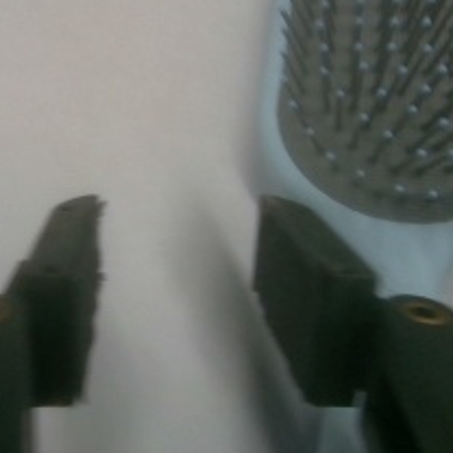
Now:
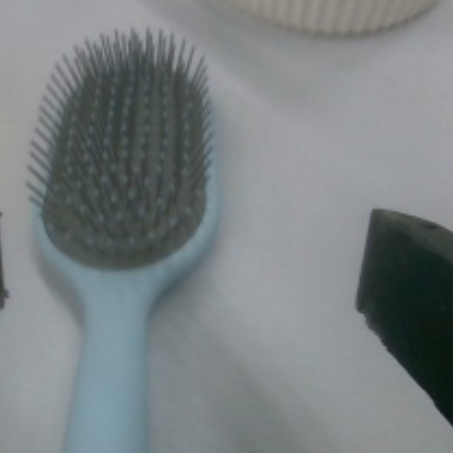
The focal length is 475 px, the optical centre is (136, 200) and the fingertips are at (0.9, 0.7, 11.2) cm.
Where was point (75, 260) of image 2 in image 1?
[330, 195]
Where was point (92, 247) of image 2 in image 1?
[363, 183]
